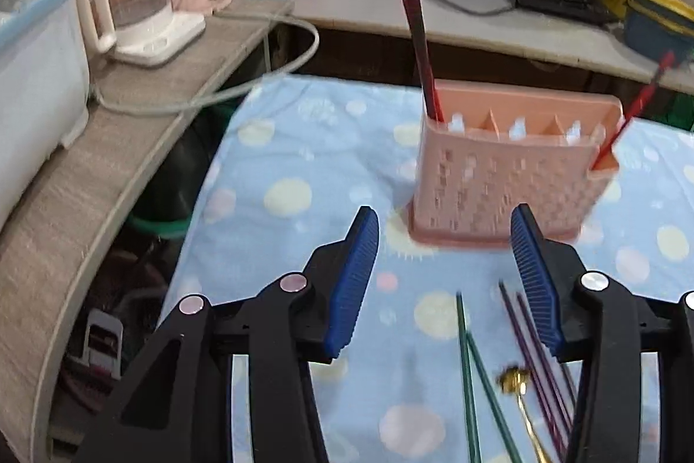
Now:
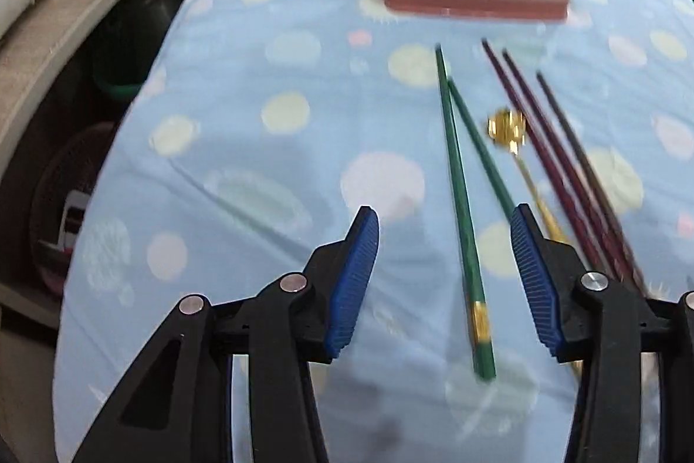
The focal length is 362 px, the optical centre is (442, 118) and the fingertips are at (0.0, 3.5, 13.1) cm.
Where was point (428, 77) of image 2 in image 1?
[449, 327]
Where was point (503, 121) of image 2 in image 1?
[511, 378]
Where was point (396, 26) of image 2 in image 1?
[420, 264]
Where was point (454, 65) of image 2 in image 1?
[473, 313]
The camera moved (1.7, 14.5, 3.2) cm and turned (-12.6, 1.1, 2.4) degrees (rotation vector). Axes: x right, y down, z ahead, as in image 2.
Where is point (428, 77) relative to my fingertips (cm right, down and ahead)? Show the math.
In image 1: (449, 327)
Lens distortion: too large to triangulate
Depth ≈ 26.8 cm
Right of the camera = (x − centre x) × depth ÷ focal length = (428 − 442) × 26.8 ÷ 362 = -1.0 cm
Down from the camera = (y − centre y) × depth ÷ focal length = (77 − 118) × 26.8 ÷ 362 = -3.0 cm
Offset = (right, down, depth) − fingertips = (-1.0, -3.0, 26.8) − (0.0, 3.5, 13.1) = (-1.0, -6.5, 13.7) cm
If I closed now, would that point be between the fingertips? no
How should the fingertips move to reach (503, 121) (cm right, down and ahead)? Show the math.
In image 1: (511, 378)
Lens distortion: too large to triangulate
Depth ≈ 23.7 cm
Right of the camera = (x − centre x) × depth ÷ focal length = (503 − 442) × 23.7 ÷ 362 = 4.0 cm
Down from the camera = (y − centre y) × depth ÷ focal length = (121 − 118) × 23.7 ÷ 362 = 0.2 cm
Offset = (right, down, depth) − fingertips = (4.0, 0.2, 23.7) − (0.0, 3.5, 13.1) = (4.0, -3.3, 10.6) cm
If I closed now, would that point be between the fingertips? no
